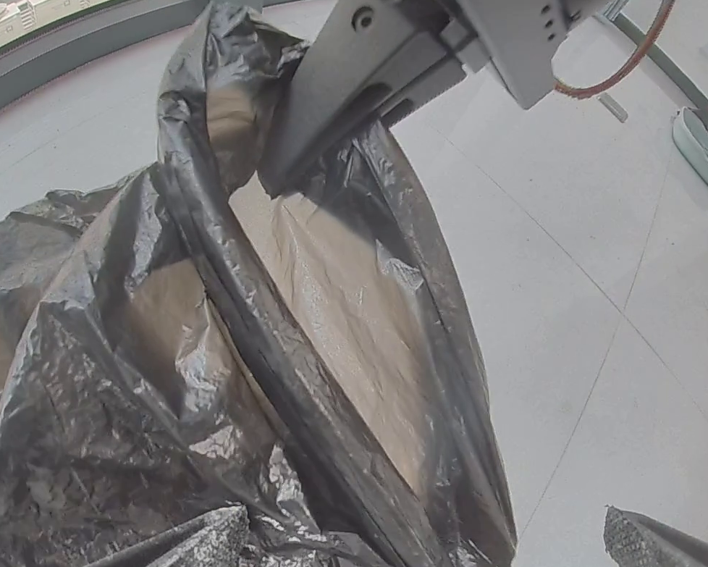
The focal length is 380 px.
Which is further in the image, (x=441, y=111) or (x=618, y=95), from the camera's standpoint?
(x=618, y=95)

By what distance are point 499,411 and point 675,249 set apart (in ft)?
2.455

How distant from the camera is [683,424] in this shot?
499mm

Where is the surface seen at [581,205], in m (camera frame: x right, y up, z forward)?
(0.454, 0.171, 0.678)

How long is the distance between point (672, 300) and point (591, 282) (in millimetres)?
288

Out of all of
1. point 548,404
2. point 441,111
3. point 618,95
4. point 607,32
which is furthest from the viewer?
point 607,32

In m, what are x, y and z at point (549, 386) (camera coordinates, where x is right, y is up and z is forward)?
(0.267, -0.139, 0.461)

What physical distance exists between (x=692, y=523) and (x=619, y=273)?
1.623 feet

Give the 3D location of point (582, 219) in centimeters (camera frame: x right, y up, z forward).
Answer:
(44.2, 13.6, 65.7)

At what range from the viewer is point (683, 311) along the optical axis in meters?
0.646

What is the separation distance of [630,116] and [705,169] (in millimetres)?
416

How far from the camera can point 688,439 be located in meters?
0.487

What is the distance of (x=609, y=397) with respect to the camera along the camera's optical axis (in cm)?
47.9

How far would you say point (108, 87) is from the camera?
0.507 m

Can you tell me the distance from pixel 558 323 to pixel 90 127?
2.416ft

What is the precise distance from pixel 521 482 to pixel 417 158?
0.500 m

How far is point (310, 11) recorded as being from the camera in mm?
736

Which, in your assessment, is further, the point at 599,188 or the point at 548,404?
the point at 599,188

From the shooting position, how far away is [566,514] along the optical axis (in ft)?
1.237

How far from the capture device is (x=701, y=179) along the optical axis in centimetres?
107.3

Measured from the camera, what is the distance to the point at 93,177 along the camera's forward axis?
435 millimetres

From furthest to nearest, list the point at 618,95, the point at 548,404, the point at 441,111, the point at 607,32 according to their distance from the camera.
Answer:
the point at 607,32, the point at 618,95, the point at 441,111, the point at 548,404
